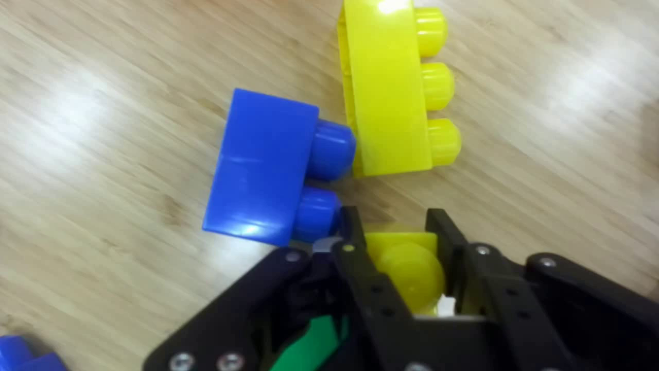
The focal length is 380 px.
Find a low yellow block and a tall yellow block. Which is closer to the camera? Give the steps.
Low yellow block: pixel (389, 93), depth ≈ 19.5 cm
Tall yellow block: pixel (412, 275), depth ≈ 13.8 cm
Depths: 13.8 < 19.5
Closer: tall yellow block
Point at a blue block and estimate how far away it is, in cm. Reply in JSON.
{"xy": [260, 170], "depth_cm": 16.4}
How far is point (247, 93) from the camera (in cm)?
16.4
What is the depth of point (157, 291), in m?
0.216
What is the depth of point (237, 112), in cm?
16.3
